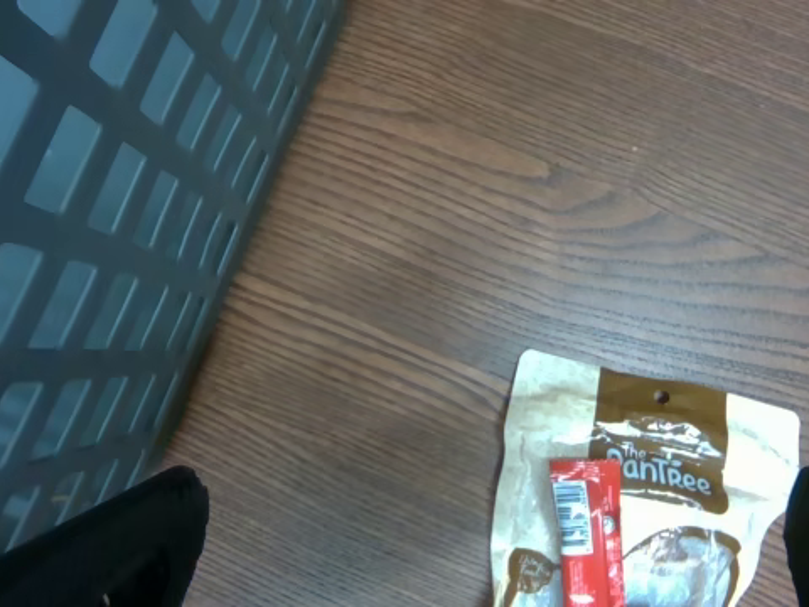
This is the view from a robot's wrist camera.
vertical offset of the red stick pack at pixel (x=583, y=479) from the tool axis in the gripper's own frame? down by 4.6 inches
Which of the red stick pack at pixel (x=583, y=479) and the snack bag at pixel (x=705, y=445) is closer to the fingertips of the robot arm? red stick pack
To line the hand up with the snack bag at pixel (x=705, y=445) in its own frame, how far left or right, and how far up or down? right by 4.4 inches, then down by 4.5 inches
